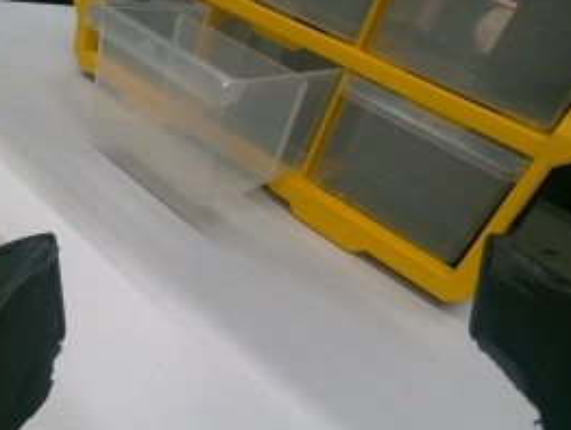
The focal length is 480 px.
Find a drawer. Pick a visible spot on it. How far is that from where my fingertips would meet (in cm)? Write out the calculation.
Where the fingertips would meet: pixel (265, 250), depth: about 11.2 cm
Drawer: pixel (410, 166), depth: about 29.5 cm
Ahead = object depth - fingertip depth = 29.5 - 11.2 = 18.3 cm
Right of the fingertips: about 10.5 cm
Down from the fingertips: about -4.1 cm
Total distance = sqrt(ahead^2 + right^2 + down^2) = sqrt(18.3^2 + 10.5^2 + (-4.1)^2) = 21.5 cm
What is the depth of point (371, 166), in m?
0.312
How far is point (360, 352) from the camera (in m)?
0.251
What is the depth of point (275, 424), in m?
0.199
